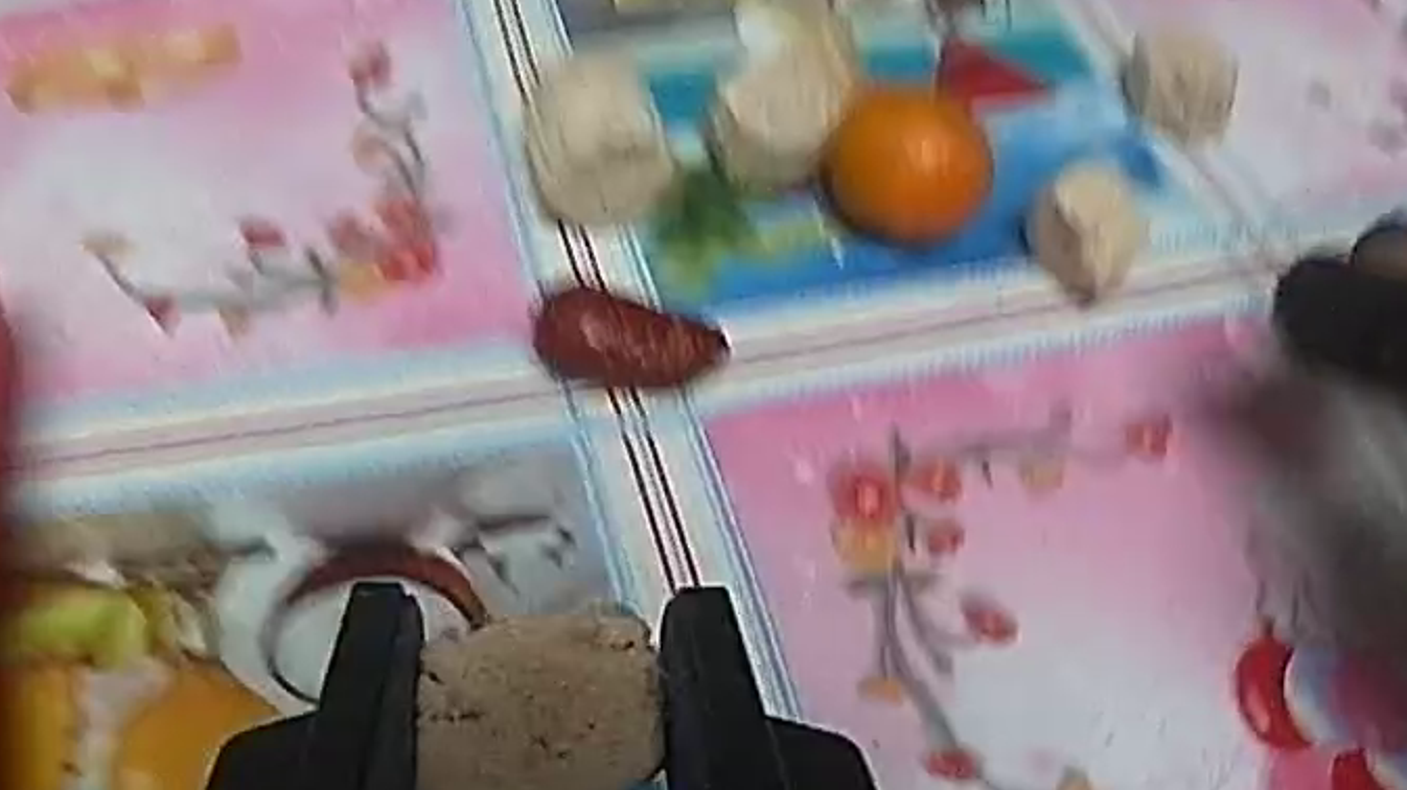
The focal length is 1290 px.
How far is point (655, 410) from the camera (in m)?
0.215
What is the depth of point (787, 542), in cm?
19.7
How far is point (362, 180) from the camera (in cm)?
25.2
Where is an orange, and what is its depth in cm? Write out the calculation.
Location: (908, 164)
Endpoints: (834, 128), (982, 201)
Size in the image = √((982 - 834)² + (201 - 128)²) = 165 px
Physical size ≈ 3.1 cm
Distance = focal length · physical size / size in the image = 1290 · 3.1 / 165 = 24.2 cm
